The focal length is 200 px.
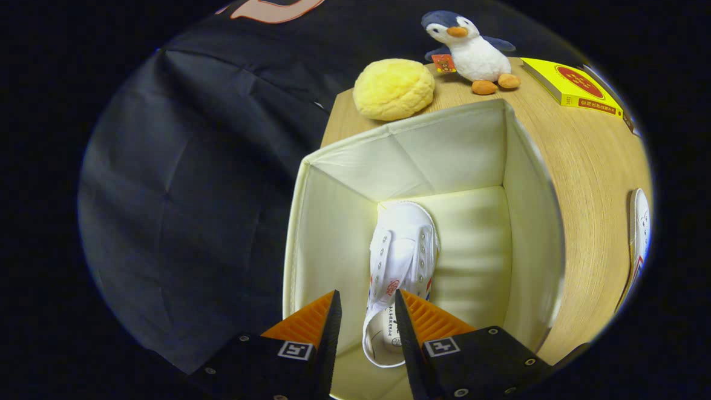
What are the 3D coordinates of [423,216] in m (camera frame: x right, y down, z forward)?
(0.078, 0.022, 0.220)

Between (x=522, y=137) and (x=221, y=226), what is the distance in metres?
0.739

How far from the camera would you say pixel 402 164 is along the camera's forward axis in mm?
190

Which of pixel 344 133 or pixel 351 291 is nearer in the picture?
pixel 351 291

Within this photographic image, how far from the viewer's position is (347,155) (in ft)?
0.605

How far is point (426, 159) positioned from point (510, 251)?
0.524ft

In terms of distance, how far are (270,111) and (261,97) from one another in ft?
0.279

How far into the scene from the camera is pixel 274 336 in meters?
0.073

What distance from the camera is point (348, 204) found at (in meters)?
0.245

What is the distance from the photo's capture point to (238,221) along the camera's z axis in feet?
1.979

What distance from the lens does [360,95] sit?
1.034ft

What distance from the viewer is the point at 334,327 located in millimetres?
98

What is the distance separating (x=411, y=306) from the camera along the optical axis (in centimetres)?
10.9

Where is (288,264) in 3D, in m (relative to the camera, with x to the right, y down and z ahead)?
(-0.063, 0.068, 0.170)

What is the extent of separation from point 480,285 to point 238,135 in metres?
0.842

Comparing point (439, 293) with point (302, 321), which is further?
point (439, 293)

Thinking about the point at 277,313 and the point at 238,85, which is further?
the point at 277,313
